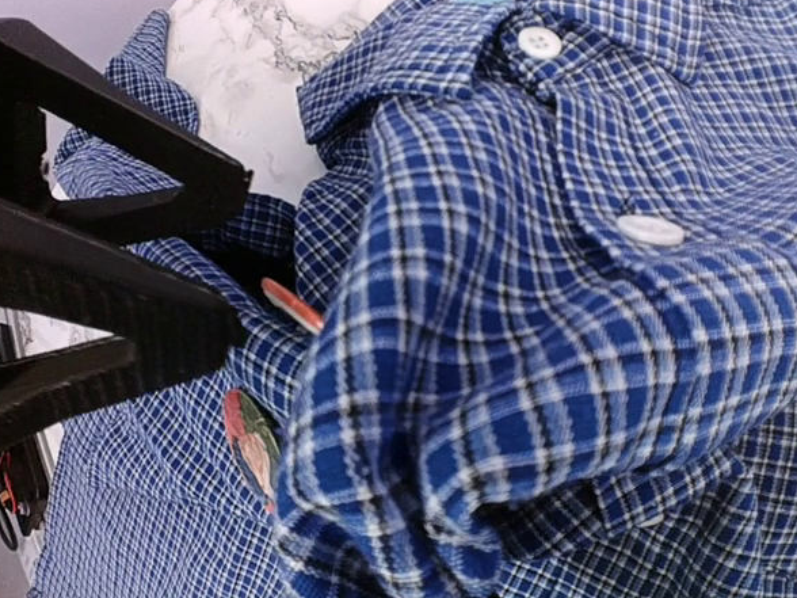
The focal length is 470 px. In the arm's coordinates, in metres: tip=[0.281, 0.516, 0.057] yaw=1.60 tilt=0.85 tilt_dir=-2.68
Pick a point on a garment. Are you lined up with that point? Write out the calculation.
Garment: at (545, 408)
Where the gripper would land if lowered straight down: (461, 494)
Offset right in the image ≈ 0.038 m
Offset up in the image ≈ 0.022 m
Image right, in the arm's axes = (cos(yaw), sin(yaw)) = (cos(1.60), sin(1.60)) = (-0.029, 1.000)
Image up, in the arm's axes = (-sin(yaw), cos(yaw)) = (-1.000, -0.029)
Move = offset right × image right + offset up × image up = 0.038 × (-0.029, 1.000) + 0.022 × (-1.000, -0.029) = (-0.023, 0.037) m
Target = tip + move = (0.281, 0.516) + (-0.023, 0.037) = (0.258, 0.553) m
Distance to move = √((-0.023)² + 0.037²) = 0.044 m
Lined up (within 0.02 m)? 0.044 ≥ 0.02, so no
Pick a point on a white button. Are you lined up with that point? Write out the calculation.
White button: at (651, 229)
Where the gripper would land if lowered straight down: (461, 494)
Offset right in the image ≈ 0.055 m
Offset up in the image ≈ 0.051 m
Image right, in the arm's axes = (cos(yaw), sin(yaw)) = (cos(1.60), sin(1.60)) = (-0.029, 1.000)
Image up, in the arm's axes = (-sin(yaw), cos(yaw)) = (-1.000, -0.029)
Move = offset right × image right + offset up × image up = 0.055 × (-0.029, 1.000) + 0.051 × (-1.000, -0.029) = (-0.053, 0.054) m
Target = tip + move = (0.281, 0.516) + (-0.053, 0.054) = (0.228, 0.570) m
Distance to move = √((-0.053)² + 0.054²) = 0.076 m
Lined up (within 0.02 m)? 0.076 ≥ 0.02, so no
